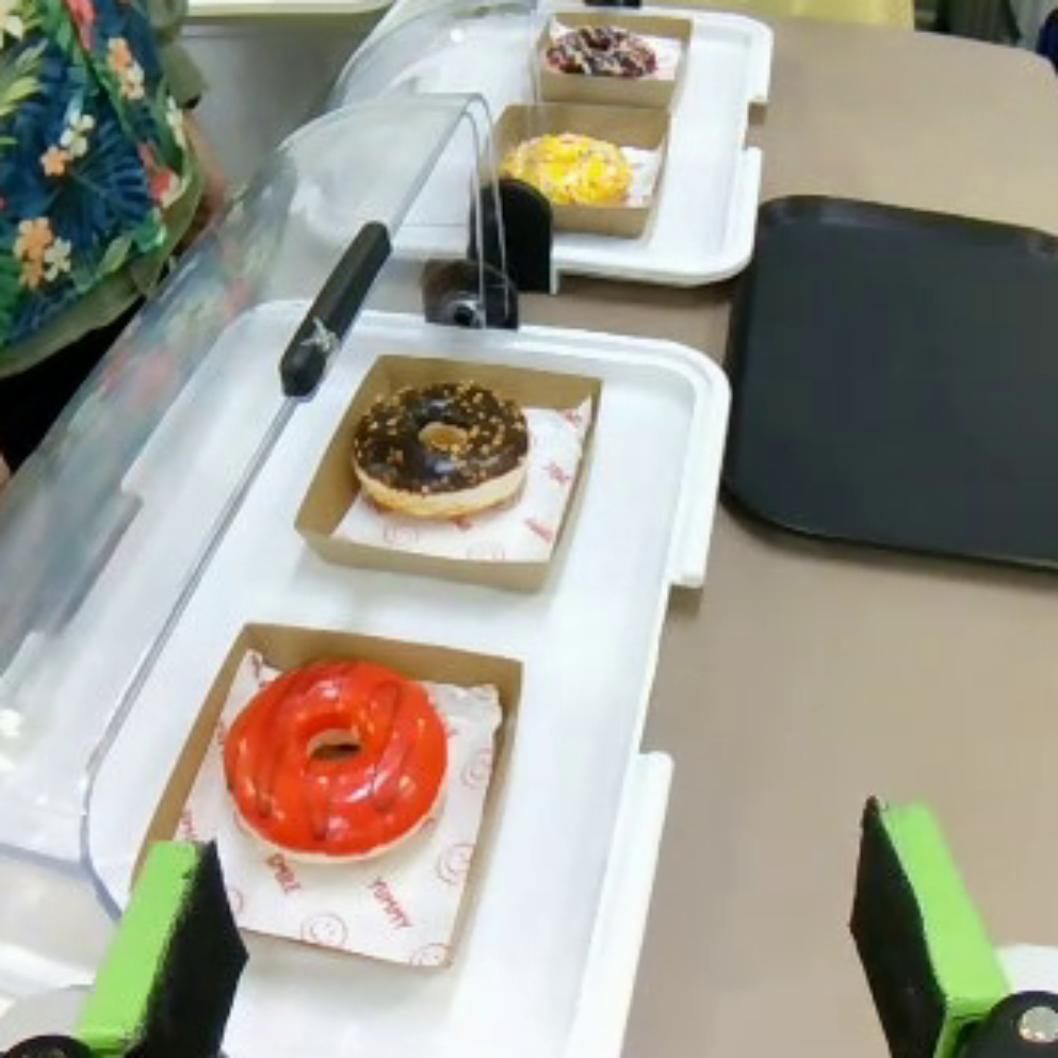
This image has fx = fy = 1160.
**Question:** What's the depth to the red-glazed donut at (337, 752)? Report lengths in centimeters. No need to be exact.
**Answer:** About 47cm from the camera.

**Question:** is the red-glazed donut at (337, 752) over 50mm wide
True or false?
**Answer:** True.

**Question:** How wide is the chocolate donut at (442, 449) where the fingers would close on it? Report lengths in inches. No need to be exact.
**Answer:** About 4in.

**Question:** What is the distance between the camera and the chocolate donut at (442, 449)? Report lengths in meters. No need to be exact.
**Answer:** About 0.60m.

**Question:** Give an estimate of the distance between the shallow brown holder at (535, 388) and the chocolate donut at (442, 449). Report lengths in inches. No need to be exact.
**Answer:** Straight line: 3in.

